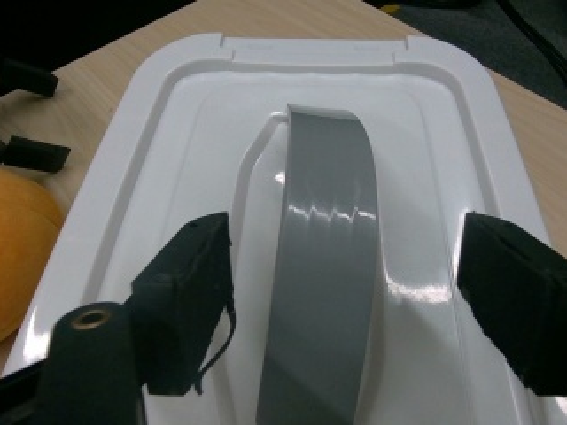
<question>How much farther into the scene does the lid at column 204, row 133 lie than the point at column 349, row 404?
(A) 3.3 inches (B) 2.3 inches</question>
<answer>(A)</answer>
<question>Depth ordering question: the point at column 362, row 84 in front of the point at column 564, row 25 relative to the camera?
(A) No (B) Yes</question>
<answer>(B)</answer>
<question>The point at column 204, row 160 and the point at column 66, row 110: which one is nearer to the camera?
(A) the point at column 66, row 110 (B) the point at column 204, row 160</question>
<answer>(B)</answer>
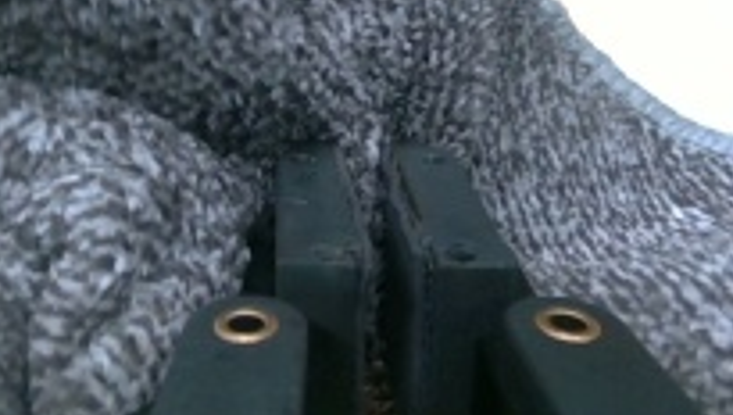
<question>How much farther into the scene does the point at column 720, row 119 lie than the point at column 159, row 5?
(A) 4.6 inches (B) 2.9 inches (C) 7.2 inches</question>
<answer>(A)</answer>
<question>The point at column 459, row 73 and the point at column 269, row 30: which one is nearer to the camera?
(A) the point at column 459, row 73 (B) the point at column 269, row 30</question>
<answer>(B)</answer>
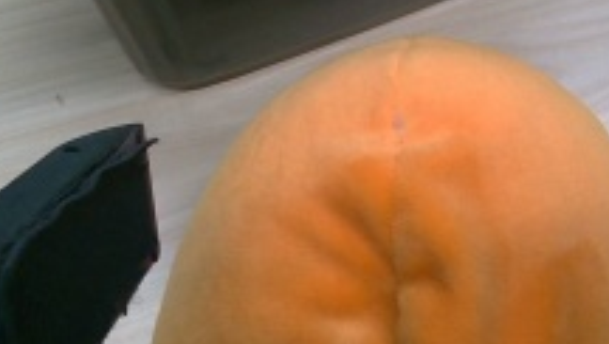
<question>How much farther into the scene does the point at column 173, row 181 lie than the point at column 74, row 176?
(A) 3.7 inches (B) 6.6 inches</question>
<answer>(B)</answer>
